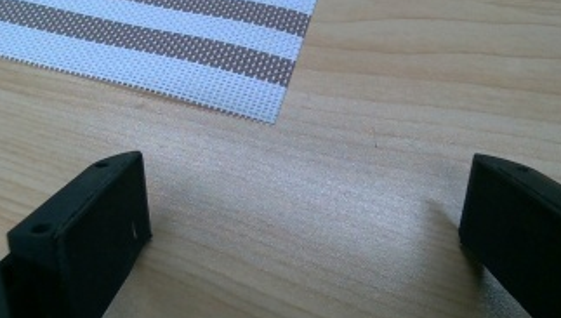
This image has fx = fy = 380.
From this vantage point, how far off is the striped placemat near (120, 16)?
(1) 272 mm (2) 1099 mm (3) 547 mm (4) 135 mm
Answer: (4)
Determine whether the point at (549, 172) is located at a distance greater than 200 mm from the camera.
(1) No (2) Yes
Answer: (1)
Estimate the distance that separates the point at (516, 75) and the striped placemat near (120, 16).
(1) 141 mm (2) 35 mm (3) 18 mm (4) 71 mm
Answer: (1)
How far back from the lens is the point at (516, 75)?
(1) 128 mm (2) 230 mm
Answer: (1)
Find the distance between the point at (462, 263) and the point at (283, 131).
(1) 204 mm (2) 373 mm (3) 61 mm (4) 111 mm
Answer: (3)
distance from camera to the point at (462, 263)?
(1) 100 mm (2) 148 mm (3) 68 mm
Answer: (1)
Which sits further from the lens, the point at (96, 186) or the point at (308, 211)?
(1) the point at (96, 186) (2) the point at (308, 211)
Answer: (2)
